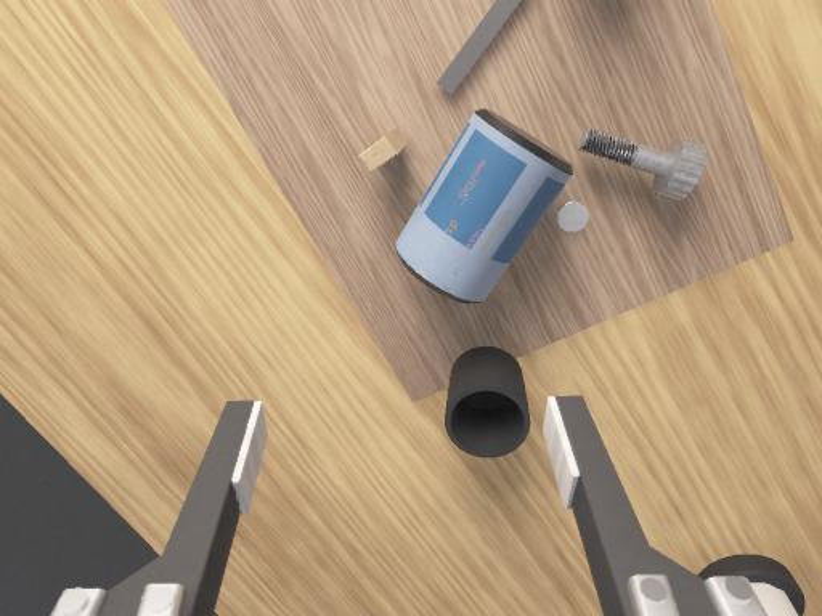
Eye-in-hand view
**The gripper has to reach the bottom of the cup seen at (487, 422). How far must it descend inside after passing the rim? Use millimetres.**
59

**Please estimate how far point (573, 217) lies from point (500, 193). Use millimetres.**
97

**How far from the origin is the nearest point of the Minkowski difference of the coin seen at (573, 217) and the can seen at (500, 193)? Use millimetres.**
27

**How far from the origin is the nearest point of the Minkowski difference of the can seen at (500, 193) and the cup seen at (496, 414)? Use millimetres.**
55

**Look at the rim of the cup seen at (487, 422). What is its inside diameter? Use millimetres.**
53

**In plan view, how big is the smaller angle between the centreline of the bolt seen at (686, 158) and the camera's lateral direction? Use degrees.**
17

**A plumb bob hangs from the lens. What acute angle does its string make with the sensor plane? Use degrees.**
67

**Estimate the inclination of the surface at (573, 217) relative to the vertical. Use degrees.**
90

